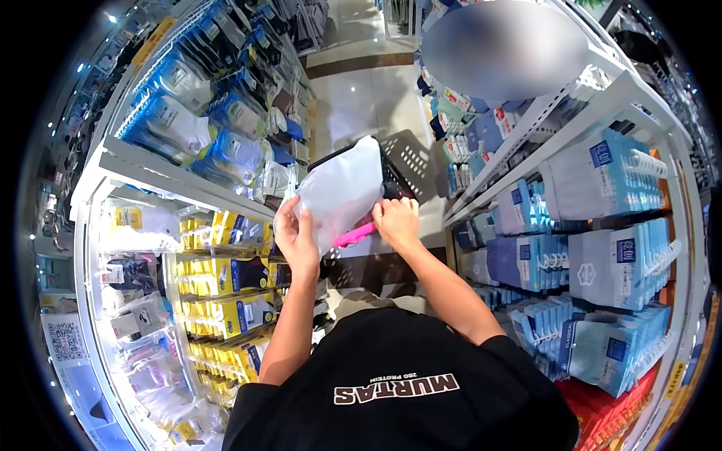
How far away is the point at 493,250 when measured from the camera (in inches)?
21.70

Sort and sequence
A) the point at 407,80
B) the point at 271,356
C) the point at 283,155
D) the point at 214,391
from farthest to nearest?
1. the point at 407,80
2. the point at 283,155
3. the point at 214,391
4. the point at 271,356

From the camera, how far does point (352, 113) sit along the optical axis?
182.9cm

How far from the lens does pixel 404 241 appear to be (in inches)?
19.40

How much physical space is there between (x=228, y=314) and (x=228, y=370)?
0.168m

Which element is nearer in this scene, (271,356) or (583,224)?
(271,356)

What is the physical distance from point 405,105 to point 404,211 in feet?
5.503

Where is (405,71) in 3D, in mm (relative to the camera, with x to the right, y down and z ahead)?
(277, -1599, 1728)

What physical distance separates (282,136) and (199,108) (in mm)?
511

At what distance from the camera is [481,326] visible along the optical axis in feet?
1.153

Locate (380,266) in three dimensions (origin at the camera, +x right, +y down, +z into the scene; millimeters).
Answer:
(32, 183, 1637)

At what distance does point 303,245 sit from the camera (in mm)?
355

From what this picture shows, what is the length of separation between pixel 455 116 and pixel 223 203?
0.994m

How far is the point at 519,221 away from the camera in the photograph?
0.488 metres

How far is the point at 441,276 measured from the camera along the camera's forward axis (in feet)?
1.424

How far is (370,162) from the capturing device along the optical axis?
22.85 inches

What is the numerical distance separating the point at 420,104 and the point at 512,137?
1485 millimetres

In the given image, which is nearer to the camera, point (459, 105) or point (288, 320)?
point (288, 320)

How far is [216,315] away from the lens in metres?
0.483

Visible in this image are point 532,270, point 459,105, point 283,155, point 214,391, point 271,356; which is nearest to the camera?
point 271,356

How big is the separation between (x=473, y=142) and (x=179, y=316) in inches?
50.47

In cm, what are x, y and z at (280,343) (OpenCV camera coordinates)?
(-16.8, 18.0, 35.1)

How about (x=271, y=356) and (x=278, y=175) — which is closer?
(x=271, y=356)
